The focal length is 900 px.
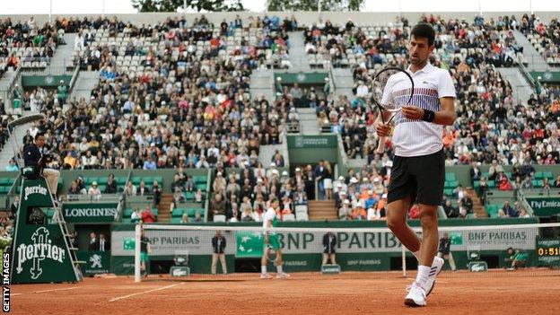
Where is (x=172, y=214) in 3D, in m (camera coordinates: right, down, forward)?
(-3.50, 1.87, 29.17)

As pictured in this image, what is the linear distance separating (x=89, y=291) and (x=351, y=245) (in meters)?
13.4

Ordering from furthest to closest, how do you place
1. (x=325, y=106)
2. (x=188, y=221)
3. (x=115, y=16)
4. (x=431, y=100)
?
(x=115, y=16), (x=325, y=106), (x=188, y=221), (x=431, y=100)

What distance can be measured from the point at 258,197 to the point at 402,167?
20976 millimetres

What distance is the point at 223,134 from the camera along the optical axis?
113 feet

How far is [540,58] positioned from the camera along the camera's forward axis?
1777 inches

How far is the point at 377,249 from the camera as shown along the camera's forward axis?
25922 mm

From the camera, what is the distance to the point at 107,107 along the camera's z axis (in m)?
37.2

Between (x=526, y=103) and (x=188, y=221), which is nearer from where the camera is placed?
(x=188, y=221)

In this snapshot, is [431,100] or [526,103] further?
[526,103]

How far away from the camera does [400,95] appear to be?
8.36m

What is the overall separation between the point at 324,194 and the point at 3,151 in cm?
1300

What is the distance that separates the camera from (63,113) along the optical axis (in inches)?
1462

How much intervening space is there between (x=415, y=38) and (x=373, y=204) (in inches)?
836

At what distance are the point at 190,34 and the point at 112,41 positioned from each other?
13.2ft

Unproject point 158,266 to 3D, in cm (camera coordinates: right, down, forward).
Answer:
(-334, 298, 2456)

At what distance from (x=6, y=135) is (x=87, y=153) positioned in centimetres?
537

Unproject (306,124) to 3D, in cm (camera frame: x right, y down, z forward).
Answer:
(109, -136, 3678)

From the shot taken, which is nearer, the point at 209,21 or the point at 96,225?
the point at 96,225

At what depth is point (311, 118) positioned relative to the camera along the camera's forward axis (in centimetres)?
3734

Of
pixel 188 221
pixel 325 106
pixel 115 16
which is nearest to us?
pixel 188 221

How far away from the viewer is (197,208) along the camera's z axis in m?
29.6

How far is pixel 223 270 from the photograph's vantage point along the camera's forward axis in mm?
24812
